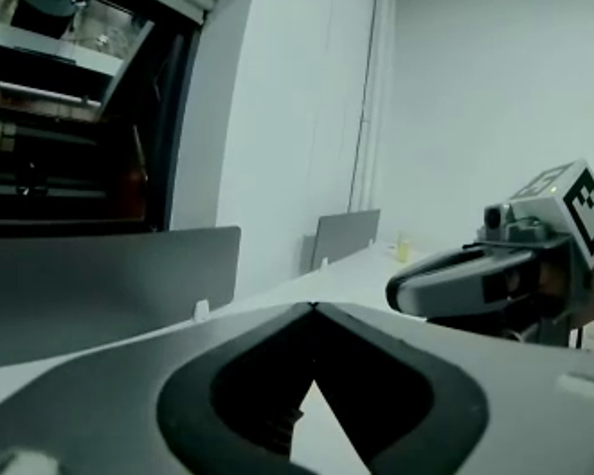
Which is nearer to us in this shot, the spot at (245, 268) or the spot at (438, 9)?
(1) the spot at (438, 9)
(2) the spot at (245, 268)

2

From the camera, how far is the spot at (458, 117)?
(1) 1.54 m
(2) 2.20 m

1

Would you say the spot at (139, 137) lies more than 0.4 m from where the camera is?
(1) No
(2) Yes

2

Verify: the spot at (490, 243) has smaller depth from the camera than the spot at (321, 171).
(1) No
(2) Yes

2

